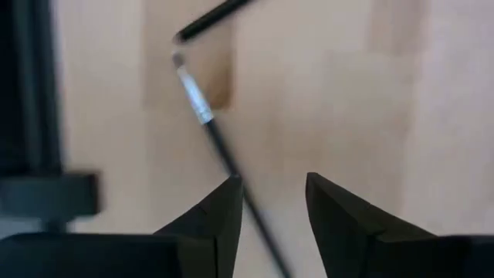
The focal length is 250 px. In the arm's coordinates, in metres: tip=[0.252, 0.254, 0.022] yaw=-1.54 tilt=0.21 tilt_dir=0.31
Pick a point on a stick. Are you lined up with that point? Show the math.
Stick: at (220, 150)
Spot straight below the gripper: (270, 166)
Error right in the image ≈ -0.028 m
Error up in the image ≈ 0.009 m
Image right, in the arm's axes = (cos(yaw), sin(yaw)) = (cos(-1.54), sin(-1.54)) = (0.031, -1.000)
Image up, in the arm's axes = (-sin(yaw), cos(yaw)) = (1.000, 0.031)
Move = error right × image right + error up × image up = -0.028 × (0.031, -1.000) + 0.009 × (1.000, 0.031) = (0.008, 0.028) m
Goal = tip + move = (0.252, 0.254) + (0.008, 0.028) = (0.260, 0.282) m
Length of the move = √(0.008² + 0.028²) = 0.029 m
Lined up (within 0.02 m)? 0.029 ≥ 0.02, so no
